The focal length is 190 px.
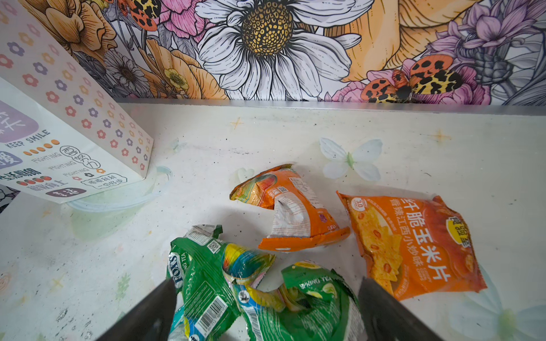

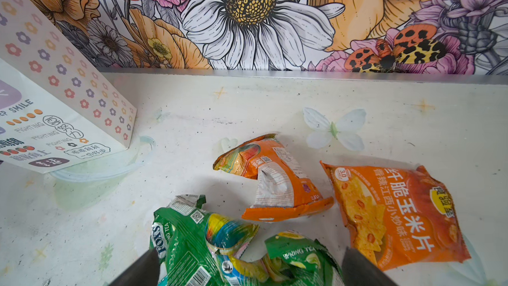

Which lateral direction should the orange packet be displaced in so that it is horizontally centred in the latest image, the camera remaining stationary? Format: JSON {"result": "left"}
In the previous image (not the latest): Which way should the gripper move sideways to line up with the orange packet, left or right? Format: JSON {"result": "right"}
